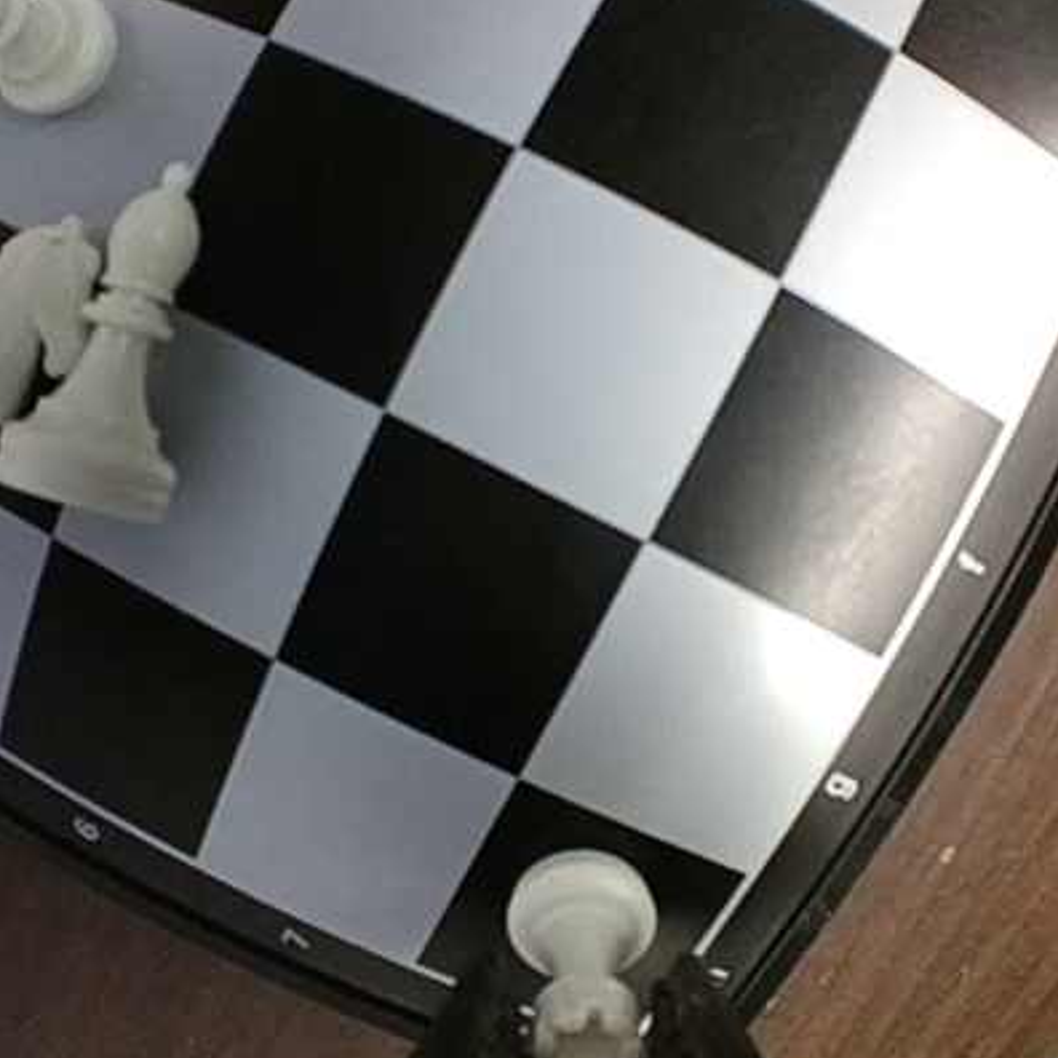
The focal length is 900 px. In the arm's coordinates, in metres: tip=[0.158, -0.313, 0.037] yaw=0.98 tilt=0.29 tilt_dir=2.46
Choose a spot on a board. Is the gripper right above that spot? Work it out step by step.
Board: at (663, 303)
Spot straight below the gripper: (587, 994)
Error right in the image ≈ 0.008 m
Error up in the image ≈ 0.075 m
Image right, in the arm's axes = (cos(yaw), sin(yaw)) = (cos(0.98), sin(0.98)) = (0.557, 0.830)
Image up, in the arm's axes = (-sin(yaw), cos(yaw)) = (-0.830, 0.557)
Move = error right × image right + error up × image up = 0.008 × (0.557, 0.830) + 0.075 × (-0.830, 0.557) = (-0.058, 0.048) m
Target = tip + move = (0.158, -0.313) + (-0.058, 0.048) = (0.100, -0.265) m
Length of the move = √((-0.058)² + 0.048²) = 0.075 m
Lined up (within 0.02 m)? 0.075 ≥ 0.02, so no
